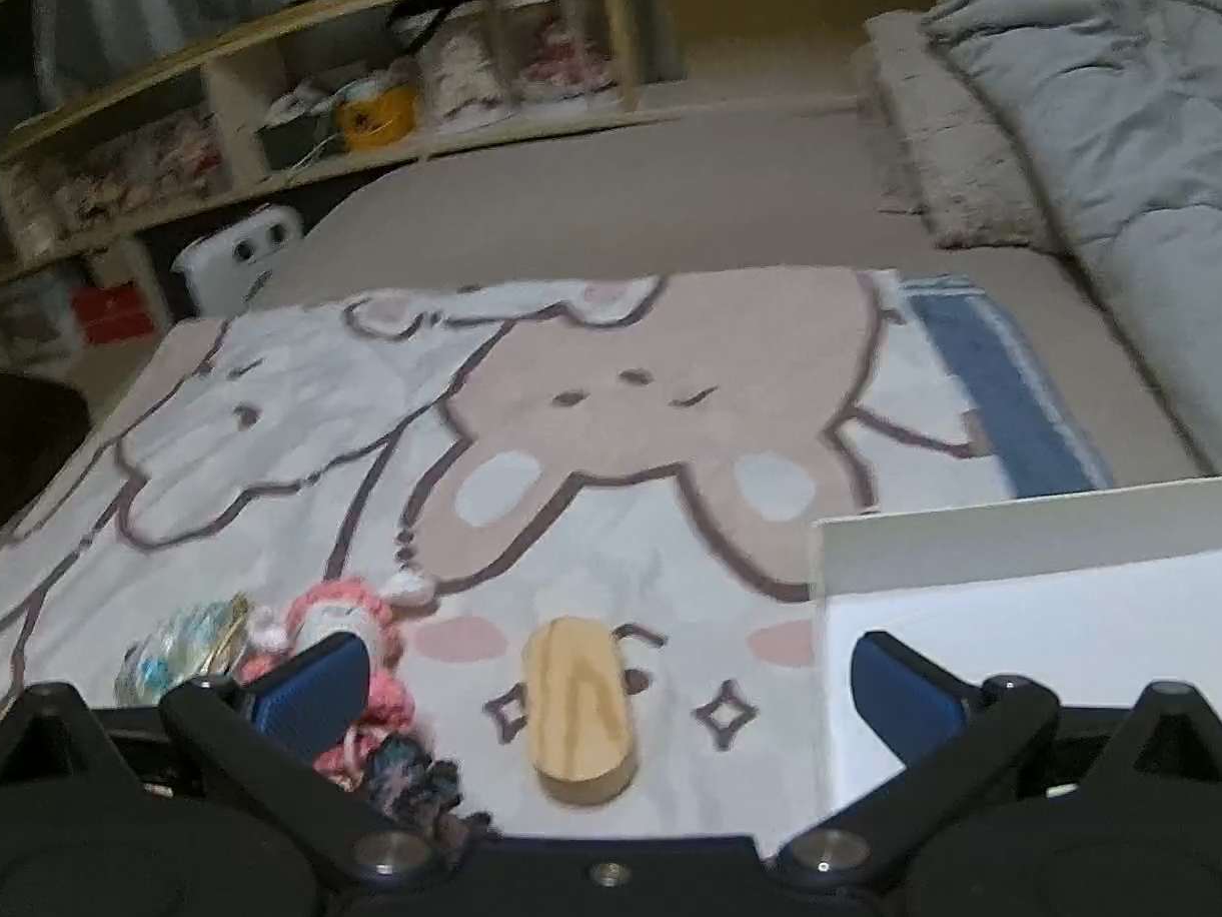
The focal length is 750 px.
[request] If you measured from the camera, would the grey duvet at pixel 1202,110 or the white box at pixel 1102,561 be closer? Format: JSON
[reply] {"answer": "white box"}
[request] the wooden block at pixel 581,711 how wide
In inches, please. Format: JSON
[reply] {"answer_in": 1.8}
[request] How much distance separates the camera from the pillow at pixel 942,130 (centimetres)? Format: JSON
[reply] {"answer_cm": 70.5}
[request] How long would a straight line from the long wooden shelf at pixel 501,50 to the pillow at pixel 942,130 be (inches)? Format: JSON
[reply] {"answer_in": 29.5}
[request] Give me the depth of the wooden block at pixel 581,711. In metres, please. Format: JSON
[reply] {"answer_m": 0.312}
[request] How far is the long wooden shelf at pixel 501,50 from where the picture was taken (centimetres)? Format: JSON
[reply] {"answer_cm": 110.5}
